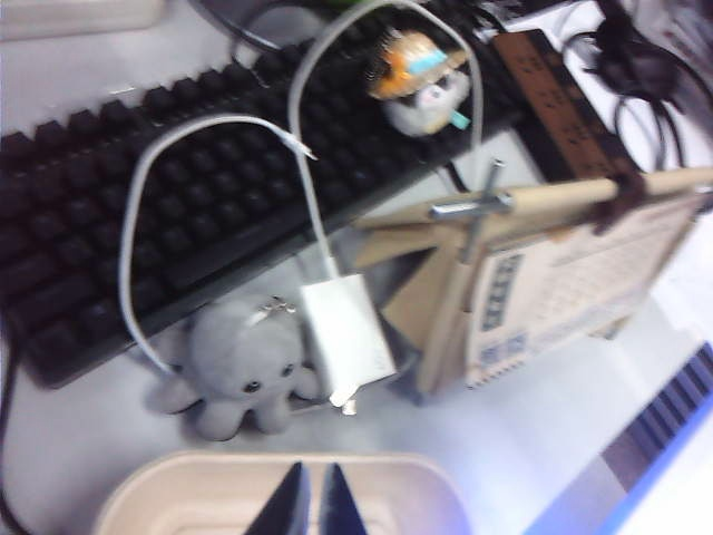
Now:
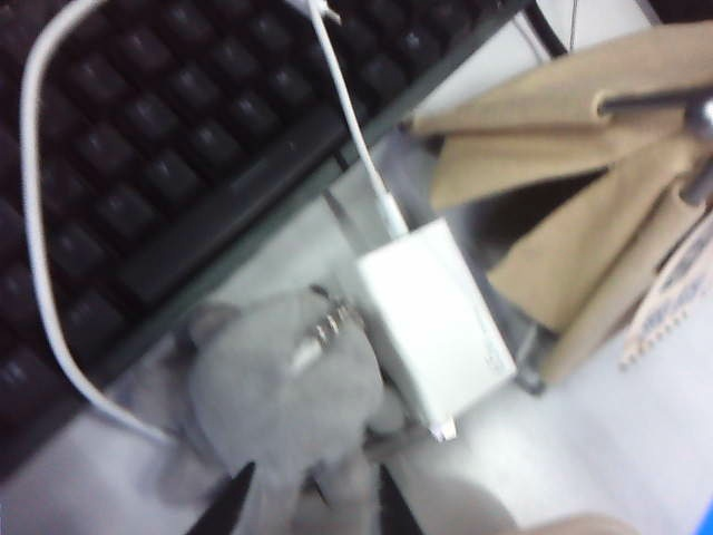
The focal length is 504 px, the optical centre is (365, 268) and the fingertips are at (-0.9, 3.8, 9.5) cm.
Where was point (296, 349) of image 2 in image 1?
[250, 314]
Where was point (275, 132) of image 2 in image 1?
[268, 212]
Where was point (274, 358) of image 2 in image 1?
[238, 319]
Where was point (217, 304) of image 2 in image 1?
[216, 306]
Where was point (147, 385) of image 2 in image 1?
[166, 336]
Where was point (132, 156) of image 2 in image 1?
[184, 212]
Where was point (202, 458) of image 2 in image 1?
[189, 381]
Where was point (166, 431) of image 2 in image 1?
[170, 366]
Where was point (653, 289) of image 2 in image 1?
[472, 326]
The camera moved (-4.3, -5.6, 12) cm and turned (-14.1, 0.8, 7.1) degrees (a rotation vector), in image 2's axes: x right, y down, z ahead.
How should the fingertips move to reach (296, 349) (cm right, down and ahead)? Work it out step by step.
Same point in image 1: (250, 314)
Lens distortion: small
Corrected for the turn = (250, 314) rotated by (14.1, -0.8, -7.1) degrees = (241, 204)
Disparity in y = 204 - 349 = -145 px
Pixels from centre = 204 - 268 = -64 px
Depth = (focal length * move down - pixels from centre * move ahead) / disparity = (504 * (-5.6) - (-64) * 12) / (-145) = (-2822.4 - (-768)) / (-145) = -2054.4 / (-145) = 14.2 cm
Right of the camera = (x - centre x) * depth / focal length = (296 - 365) * 14.2 / 504 = -1.9 cm
Down from the camera = (y - centre y) * depth / focal length = (349 - 268) * 14.2 / 504 = 2.3 cm
From the fingertips = (right, down, depth) - fingertips = (-1.9, 2.3, 14.2) - (-0.9, 3.8, 9.5) = (-1.0, -1.5, 4.7) cm
Between the fingers? no
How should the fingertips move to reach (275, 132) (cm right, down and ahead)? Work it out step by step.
Same point in image 1: (268, 212)
Lens distortion: small
Corrected for the turn = (268, 212) rotated by (14.1, -0.8, -7.1) degrees = (240, 94)
Disparity in y = 94 - 132 = -38 px
Pixels from centre = 94 - 268 = -174 px
Depth = (focal length * move down - pixels from centre * move ahead) / disparity = (504 * (-5.6) - (-174) * 12) / (-38) = (-2822.4 - (-2088)) / (-38) = -734.4 / (-38) = 19.3 cm
Right of the camera = (x - centre x) * depth / focal length = (275 - 365) * 19.3 / 504 = -3.4 cm
Down from the camera = (y - centre y) * depth / focal length = (132 - 268) * 19.3 / 504 = -5.2 cm
From the fingertips = (right, down, depth) - fingertips = (-3.4, -5.2, 19.3) - (-0.9, 3.8, 9.5) = (-2.5, -9.0, 9.8) cm
Between the fingers? no
